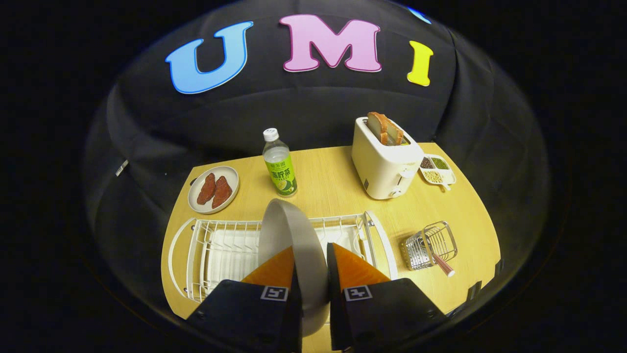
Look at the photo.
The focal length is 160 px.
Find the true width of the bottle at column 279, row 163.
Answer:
That'd be about 2.2 in.
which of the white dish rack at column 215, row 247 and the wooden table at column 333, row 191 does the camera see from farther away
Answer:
Looks like the wooden table.
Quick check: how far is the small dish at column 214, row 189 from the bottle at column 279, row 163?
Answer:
My estimate is 10.5 in.
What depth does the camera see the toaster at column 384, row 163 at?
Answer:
The camera is 12.4 in from the toaster at column 384, row 163.
